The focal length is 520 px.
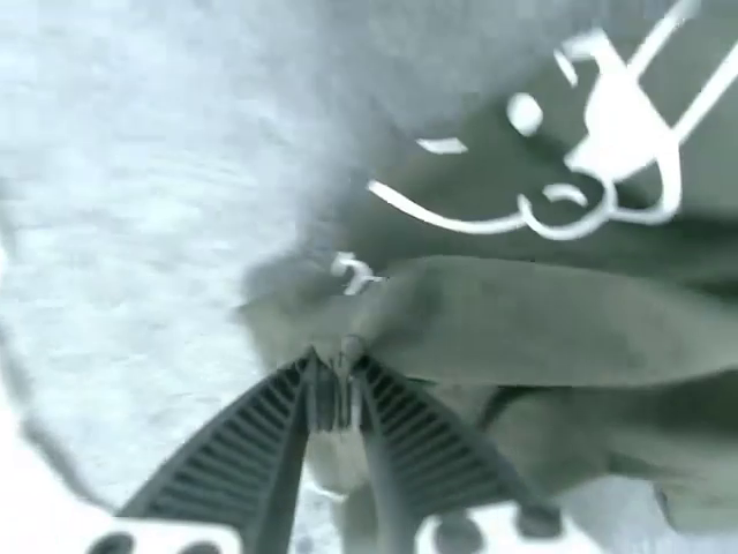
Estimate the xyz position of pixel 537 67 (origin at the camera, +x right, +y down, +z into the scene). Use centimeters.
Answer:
(6.0, -7.4, 18.4)

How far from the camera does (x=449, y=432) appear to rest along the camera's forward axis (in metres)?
0.098

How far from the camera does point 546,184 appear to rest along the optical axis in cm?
17.6

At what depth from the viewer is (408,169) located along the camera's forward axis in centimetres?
19.2

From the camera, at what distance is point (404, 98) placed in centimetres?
18.9

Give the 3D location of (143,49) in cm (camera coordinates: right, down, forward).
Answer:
(-7.9, -8.1, 18.5)

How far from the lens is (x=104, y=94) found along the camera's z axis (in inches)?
7.52

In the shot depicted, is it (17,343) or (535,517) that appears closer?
(535,517)

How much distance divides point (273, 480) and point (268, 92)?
145mm

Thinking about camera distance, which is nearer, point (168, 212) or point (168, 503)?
point (168, 503)

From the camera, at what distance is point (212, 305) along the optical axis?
0.715 feet

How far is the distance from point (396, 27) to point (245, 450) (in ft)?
0.492

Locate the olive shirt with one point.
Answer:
(519,313)

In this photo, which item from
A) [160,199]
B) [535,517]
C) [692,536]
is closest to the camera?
[535,517]

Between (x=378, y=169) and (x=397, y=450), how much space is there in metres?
0.126

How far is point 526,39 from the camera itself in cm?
18.1

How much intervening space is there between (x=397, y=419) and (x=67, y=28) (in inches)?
7.07

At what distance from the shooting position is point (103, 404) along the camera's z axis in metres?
0.234
